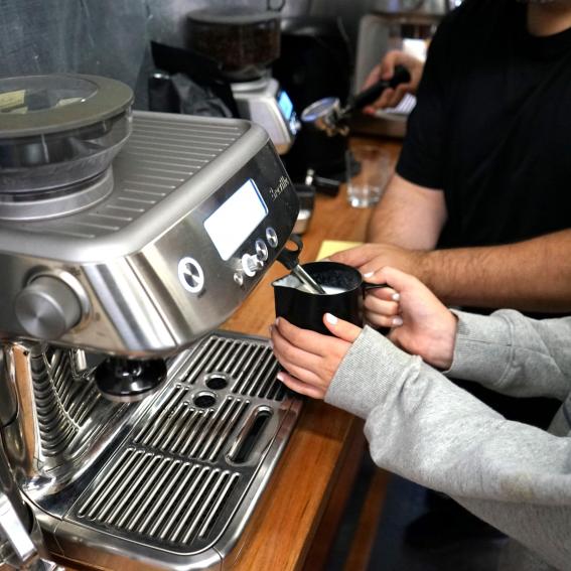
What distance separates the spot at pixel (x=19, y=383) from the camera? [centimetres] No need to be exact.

106 centimetres

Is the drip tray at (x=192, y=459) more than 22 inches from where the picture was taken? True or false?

True

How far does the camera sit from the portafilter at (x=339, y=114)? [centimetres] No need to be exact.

185 centimetres

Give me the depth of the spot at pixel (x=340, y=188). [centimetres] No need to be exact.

194 centimetres

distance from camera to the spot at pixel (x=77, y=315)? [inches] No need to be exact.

37 inches

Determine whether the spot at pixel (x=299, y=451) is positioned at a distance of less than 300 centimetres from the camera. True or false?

True

